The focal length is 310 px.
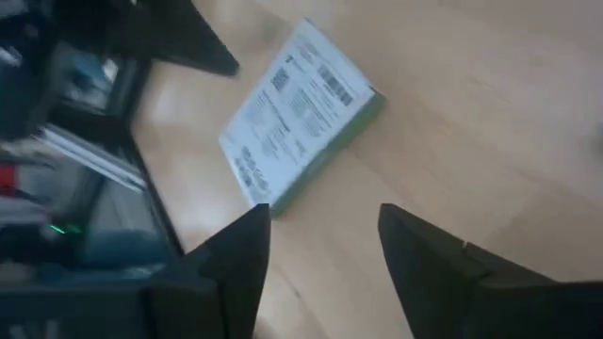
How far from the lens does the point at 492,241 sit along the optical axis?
0.131 metres

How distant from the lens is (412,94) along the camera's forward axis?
16.3 centimetres

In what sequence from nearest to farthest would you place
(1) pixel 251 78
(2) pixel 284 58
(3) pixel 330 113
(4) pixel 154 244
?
(3) pixel 330 113 < (2) pixel 284 58 < (1) pixel 251 78 < (4) pixel 154 244

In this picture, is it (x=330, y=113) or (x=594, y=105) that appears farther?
(x=330, y=113)

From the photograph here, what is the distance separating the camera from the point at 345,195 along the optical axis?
18.4 cm

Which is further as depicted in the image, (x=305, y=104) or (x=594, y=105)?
(x=305, y=104)

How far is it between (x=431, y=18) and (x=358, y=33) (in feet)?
0.145

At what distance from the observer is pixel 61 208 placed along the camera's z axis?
48.9cm

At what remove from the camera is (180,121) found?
1.091 ft

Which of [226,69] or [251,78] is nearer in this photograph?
[226,69]

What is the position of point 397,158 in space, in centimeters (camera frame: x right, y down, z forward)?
(5.2, -0.5, 16.4)

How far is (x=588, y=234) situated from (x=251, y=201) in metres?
0.177

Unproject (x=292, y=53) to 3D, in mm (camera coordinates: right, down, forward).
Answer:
(-5, -80, 210)

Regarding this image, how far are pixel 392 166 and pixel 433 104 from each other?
0.037 metres

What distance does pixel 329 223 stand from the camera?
0.618ft

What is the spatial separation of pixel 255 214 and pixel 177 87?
30.6 centimetres

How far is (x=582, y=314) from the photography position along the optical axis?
38mm

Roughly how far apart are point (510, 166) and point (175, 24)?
0.187 m

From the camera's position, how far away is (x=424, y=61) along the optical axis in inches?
6.29

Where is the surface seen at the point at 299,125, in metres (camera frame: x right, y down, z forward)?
(0.000, -0.028, 0.198)

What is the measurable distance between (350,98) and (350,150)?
0.031 metres

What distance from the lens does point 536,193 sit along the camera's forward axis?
0.403 feet

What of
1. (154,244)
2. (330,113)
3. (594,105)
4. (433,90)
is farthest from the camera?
(154,244)
